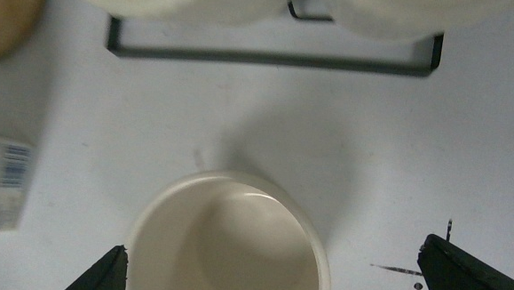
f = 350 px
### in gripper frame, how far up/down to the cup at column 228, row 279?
Move the gripper 109 mm down.

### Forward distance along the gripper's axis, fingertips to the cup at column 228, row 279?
Estimated 88 mm.

